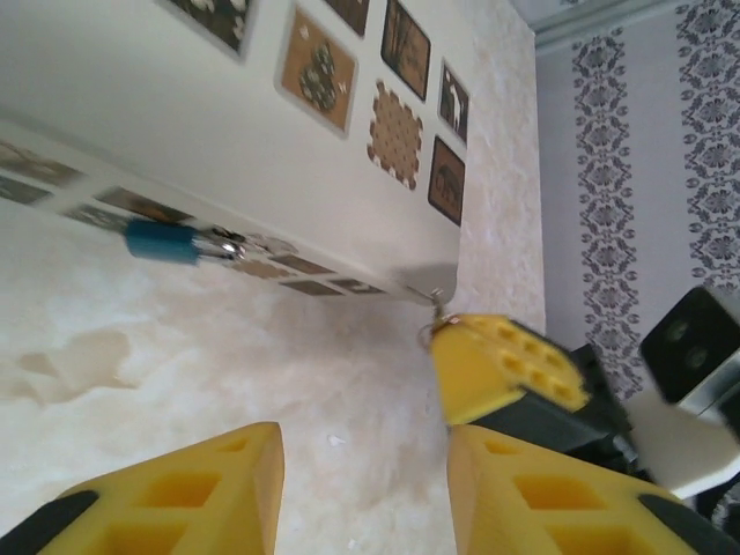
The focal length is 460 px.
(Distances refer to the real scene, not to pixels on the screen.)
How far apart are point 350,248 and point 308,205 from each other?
0.03 m

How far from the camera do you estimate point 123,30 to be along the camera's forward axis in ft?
0.38

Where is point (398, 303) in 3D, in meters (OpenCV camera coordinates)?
(0.028, 0.017, 0.355)

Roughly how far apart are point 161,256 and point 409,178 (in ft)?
0.38

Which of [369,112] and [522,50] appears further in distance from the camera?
[522,50]

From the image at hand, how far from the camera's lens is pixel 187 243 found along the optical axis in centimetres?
18.0

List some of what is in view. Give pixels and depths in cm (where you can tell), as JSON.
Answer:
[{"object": "cream box", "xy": [174, 104], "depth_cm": 12.5}, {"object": "key", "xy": [437, 310]}, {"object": "blue padlock", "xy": [162, 241], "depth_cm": 17.7}]

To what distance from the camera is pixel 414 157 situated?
22.0cm

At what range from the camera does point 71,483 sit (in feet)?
0.57

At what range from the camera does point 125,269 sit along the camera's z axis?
7.67 inches

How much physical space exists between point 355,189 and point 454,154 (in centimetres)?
9.5

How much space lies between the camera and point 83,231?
182 mm

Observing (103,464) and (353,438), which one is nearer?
(103,464)

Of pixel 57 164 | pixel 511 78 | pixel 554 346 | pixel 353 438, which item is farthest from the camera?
pixel 511 78

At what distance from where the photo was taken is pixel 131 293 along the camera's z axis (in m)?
0.20

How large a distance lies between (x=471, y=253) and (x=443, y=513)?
24.2 centimetres

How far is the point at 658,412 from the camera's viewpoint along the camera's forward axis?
19.5cm

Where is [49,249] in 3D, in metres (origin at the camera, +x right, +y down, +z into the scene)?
(-0.120, -0.012, 0.173)
